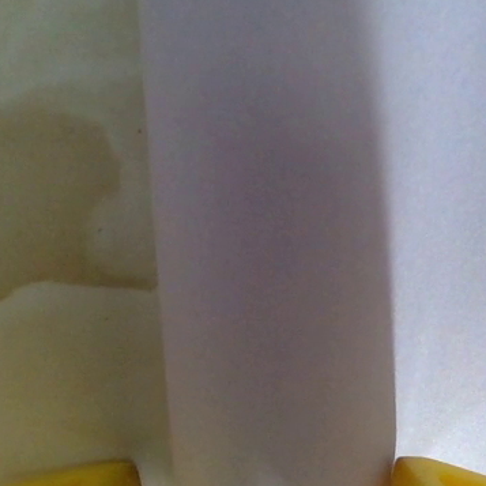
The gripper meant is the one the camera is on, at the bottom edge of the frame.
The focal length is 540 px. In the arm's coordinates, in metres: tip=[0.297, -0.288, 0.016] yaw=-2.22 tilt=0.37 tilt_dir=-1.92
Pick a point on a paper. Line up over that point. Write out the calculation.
Paper: at (387, 135)
Going straight down, the gripper lands at: (259, 481)
Error right in the picture ≈ 0.021 m
Error up in the picture ≈ 0.058 m
Picture right, in the arm's axes = (cos(yaw), sin(yaw)) = (cos(-2.22), sin(-2.22)) = (-0.605, -0.797)
Picture up, in the arm's axes = (-sin(yaw), cos(yaw)) = (0.797, -0.605)
Move = error right * picture right + error up * picture up = 0.021 * (-0.605, -0.797) + 0.058 * (0.797, -0.605) = (0.034, -0.052) m
Goal = tip + move = (0.297, -0.288) + (0.034, -0.052) = (0.331, -0.340) m
Length of the move = sqrt(0.034^2 + (-0.052)^2) = 0.062 m
Lined up before the move (within 0.02 m)? 0.062 >= 0.02, so no
